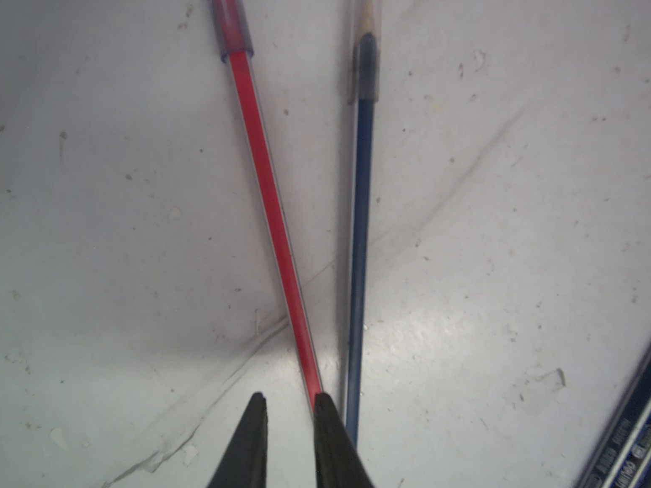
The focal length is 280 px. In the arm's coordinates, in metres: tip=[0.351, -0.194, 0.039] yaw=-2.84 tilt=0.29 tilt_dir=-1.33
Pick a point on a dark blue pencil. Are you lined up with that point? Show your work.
Dark blue pencil: at (360, 227)
Spot straight below the gripper: (294, 370)
Offset right in the image ≈ 0.024 m
Offset up in the image ≈ 0.056 m
Image right, in the arm's axes = (cos(yaw), sin(yaw)) = (cos(-2.84), sin(-2.84)) = (-0.955, -0.297)
Image up, in the arm's axes = (-sin(yaw), cos(yaw)) = (0.297, -0.955)
Move = offset right × image right + offset up × image up = 0.024 × (-0.955, -0.297) + 0.056 × (0.297, -0.955) = (-0.006, -0.061) m
New position = tip + move = (0.351, -0.194) + (-0.006, -0.061) = (0.345, -0.255) m
Length of the move = √((-0.006)² + (-0.061)²) = 0.061 m
Lined up (within 0.02 m)? 0.061 ≥ 0.02, so no
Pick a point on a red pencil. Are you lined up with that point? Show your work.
Red pencil: at (269, 209)
Spot straight below the gripper: (294, 370)
Offset right in the image ≈ -0.009 m
Offset up in the image ≈ 0.061 m
Image right, in the arm's axes = (cos(yaw), sin(yaw)) = (cos(-2.84), sin(-2.84)) = (-0.955, -0.297)
Image up, in the arm's axes = (-sin(yaw), cos(yaw)) = (0.297, -0.955)
Move = offset right × image right + offset up × image up = -0.009 × (-0.955, -0.297) + 0.061 × (0.297, -0.955) = (0.027, -0.056) m
New position = tip + move = (0.351, -0.194) + (0.027, -0.056) = (0.378, -0.250) m
Length of the move = √(0.027² + (-0.056)²) = 0.062 m
Lined up (within 0.02 m)? 0.062 ≥ 0.02, so no
